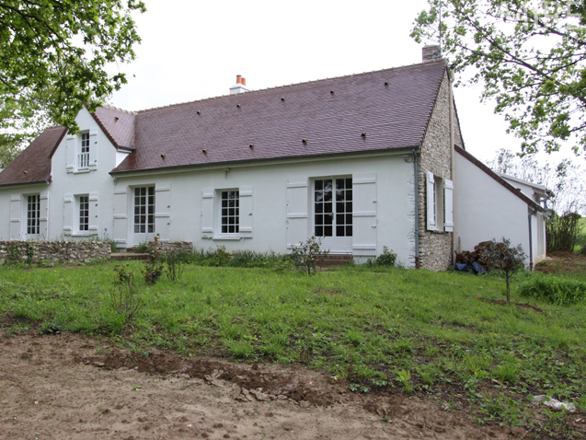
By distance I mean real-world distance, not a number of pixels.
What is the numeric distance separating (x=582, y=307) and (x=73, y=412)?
7365mm

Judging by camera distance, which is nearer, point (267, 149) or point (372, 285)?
point (372, 285)

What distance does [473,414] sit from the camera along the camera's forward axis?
337 centimetres

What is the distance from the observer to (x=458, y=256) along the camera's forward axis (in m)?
13.3

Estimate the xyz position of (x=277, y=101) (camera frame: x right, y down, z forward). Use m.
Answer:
(-0.56, -4.13, 15.19)

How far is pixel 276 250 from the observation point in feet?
40.5

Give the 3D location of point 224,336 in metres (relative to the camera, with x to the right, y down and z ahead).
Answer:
(-0.78, 1.33, 4.93)

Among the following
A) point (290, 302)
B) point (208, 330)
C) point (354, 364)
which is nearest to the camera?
point (354, 364)

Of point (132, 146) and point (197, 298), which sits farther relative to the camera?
point (132, 146)

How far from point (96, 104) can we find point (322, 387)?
6.59 metres

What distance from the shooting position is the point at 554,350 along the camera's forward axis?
16.0ft

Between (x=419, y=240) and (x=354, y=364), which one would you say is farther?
(x=419, y=240)

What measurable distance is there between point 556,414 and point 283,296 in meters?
4.03

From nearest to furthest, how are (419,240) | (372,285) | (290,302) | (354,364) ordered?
1. (354,364)
2. (290,302)
3. (372,285)
4. (419,240)

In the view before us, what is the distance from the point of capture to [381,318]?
18.7 ft

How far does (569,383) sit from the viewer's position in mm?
4054

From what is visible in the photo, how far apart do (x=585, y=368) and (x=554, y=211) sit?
1740cm

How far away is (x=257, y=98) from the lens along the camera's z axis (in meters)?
15.9

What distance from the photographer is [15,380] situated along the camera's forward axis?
380cm

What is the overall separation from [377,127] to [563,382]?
29.4 feet

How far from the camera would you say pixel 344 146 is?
464 inches

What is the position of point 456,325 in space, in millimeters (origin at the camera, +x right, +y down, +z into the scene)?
(2118, 1366, 5728)

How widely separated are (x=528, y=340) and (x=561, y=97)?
8164 millimetres
